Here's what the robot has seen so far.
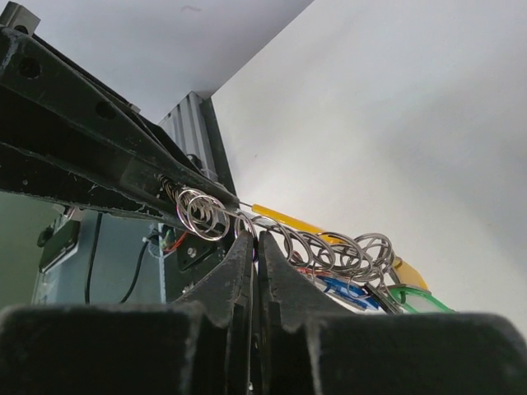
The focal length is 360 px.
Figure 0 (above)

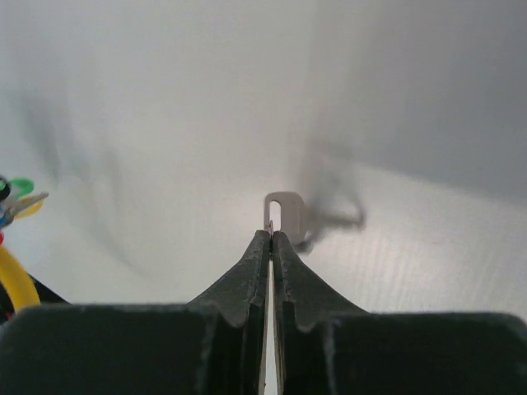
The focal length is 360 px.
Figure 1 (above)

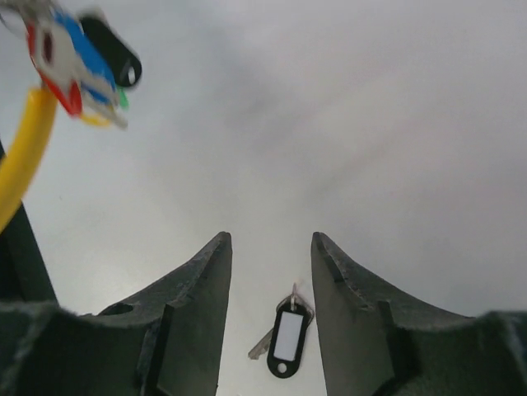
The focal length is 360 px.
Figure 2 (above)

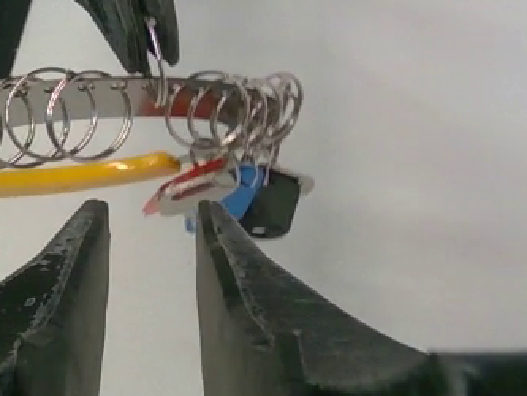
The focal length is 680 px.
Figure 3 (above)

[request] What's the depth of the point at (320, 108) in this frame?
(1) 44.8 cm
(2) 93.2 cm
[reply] (1) 44.8 cm
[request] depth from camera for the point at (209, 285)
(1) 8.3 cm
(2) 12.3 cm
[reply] (2) 12.3 cm
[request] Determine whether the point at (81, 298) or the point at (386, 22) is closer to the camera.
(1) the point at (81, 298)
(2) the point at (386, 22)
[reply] (1) the point at (81, 298)
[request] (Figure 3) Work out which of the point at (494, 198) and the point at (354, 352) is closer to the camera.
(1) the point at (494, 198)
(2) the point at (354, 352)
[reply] (2) the point at (354, 352)
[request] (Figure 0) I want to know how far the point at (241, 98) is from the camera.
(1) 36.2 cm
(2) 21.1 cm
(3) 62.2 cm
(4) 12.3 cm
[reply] (3) 62.2 cm
